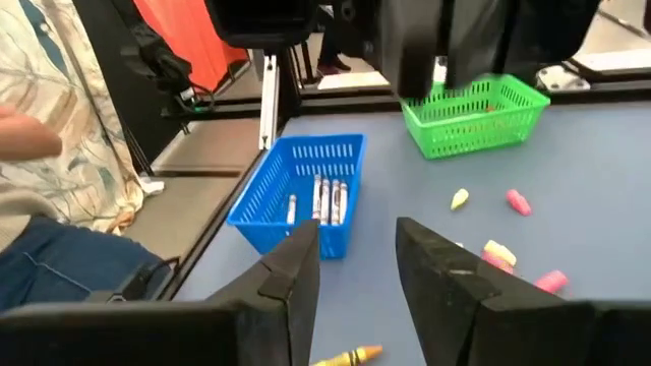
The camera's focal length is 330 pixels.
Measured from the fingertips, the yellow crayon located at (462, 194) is 26.6 centimeters away.
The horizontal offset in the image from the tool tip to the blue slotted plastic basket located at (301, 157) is 4.2 centimeters left.
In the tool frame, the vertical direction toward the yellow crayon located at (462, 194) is down.
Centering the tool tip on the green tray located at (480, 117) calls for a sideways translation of 16.5 centimeters right.
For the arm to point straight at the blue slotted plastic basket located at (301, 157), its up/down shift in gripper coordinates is 6.2 centimeters down.
